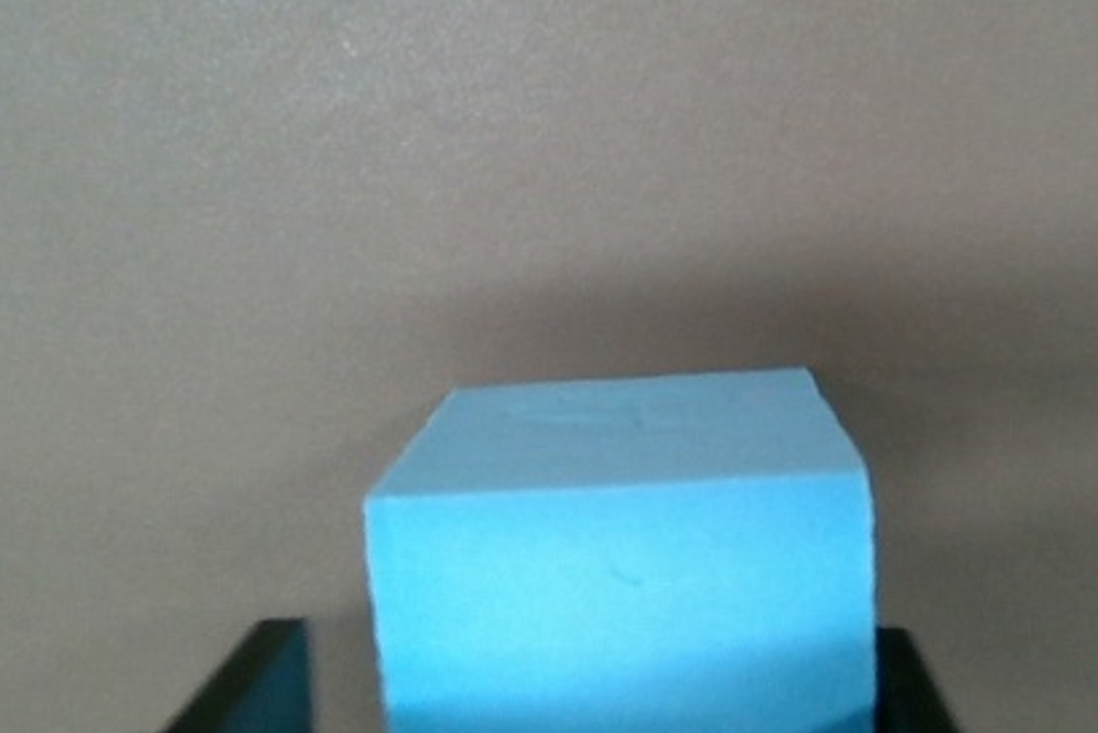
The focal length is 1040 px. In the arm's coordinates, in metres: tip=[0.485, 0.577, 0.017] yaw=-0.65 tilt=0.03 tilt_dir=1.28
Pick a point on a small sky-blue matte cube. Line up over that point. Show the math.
Small sky-blue matte cube: at (618, 637)
Going straight down, the gripper lands at: (593, 656)
Offset right in the picture ≈ 0.007 m
Offset up in the picture ≈ 0.020 m
Picture right, in the arm's axes = (cos(yaw), sin(yaw)) = (cos(-0.65), sin(-0.65)) = (0.796, -0.605)
Picture up, in the arm's axes = (-sin(yaw), cos(yaw)) = (0.605, 0.796)
Move = offset right * picture right + offset up * picture up = 0.007 * (0.796, -0.605) + 0.020 * (0.605, 0.796) = (0.018, 0.012) m
New position = tip + move = (0.485, 0.577) + (0.018, 0.012) = (0.503, 0.589) m
Length of the move = sqrt(0.018^2 + 0.012^2) = 0.022 m
Already lined up (within 0.02 m)? 0.022 >= 0.02, so no
